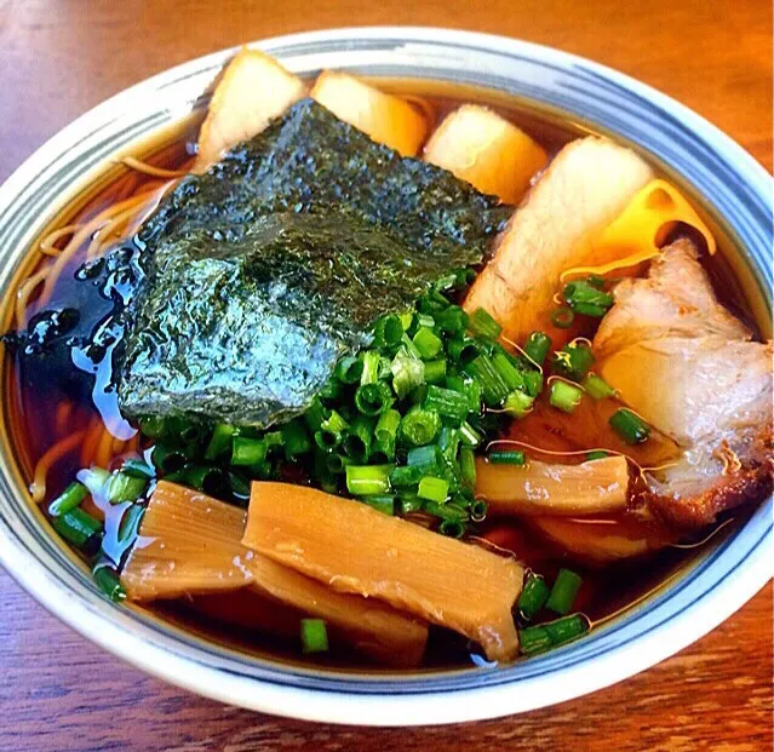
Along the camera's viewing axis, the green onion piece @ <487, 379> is 30 cm out.
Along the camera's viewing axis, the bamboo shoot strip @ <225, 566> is 26 cm out.
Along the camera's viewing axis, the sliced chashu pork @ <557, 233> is 34 cm out.
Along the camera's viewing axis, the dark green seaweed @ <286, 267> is 28 cm out.
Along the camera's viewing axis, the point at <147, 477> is 29 cm out.
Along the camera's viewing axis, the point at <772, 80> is 41 cm out.
